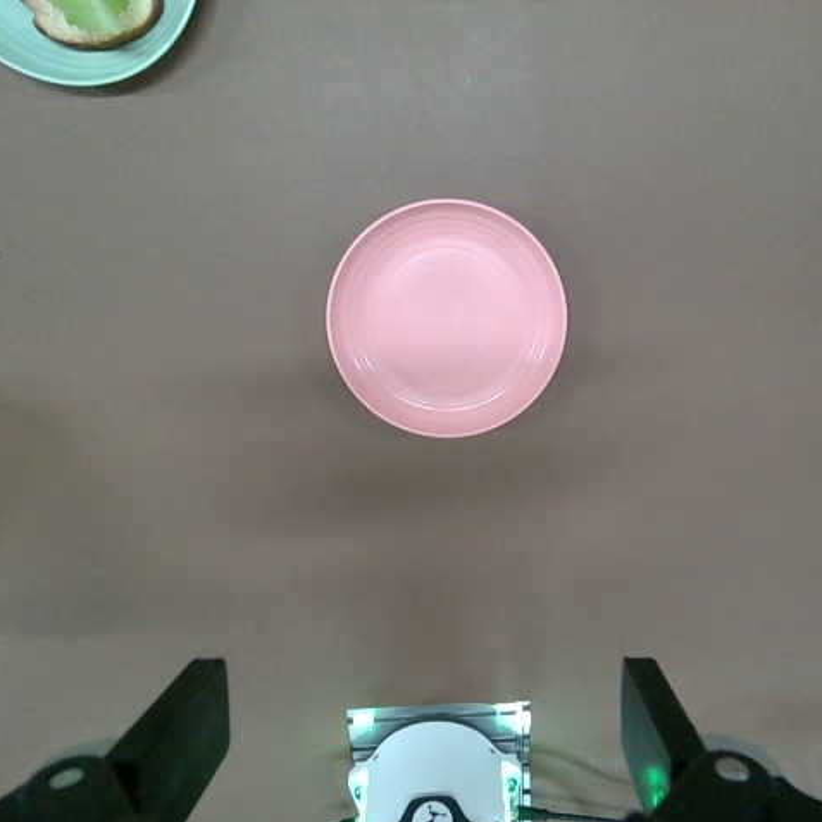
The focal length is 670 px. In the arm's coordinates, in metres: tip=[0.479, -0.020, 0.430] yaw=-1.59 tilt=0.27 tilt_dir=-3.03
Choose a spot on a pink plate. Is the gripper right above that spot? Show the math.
Pink plate: pixel (448, 317)
Spot straight below the gripper: (437, 319)
Error right in the picture ≈ 0.010 m
Error up in the picture ≈ 0.001 m
Picture right, in the arm's axes = (cos(yaw), sin(yaw)) = (cos(-1.59), sin(-1.59)) = (-0.019, -1.000)
Picture up, in the arm's axes = (-sin(yaw), cos(yaw)) = (1.000, -0.019)
Move = error right × picture right + error up × picture up = 0.010 × (-0.019, -1.000) + 0.001 × (1.000, -0.019) = (0.001, -0.010) m
Target = tip + move = (0.479, -0.020) + (0.001, -0.010) = (0.480, -0.030) m
Length of the move = √(0.001² + (-0.010)²) = 0.010 m
Lined up (within 0.02 m)? 0.010 < 0.02, so yes
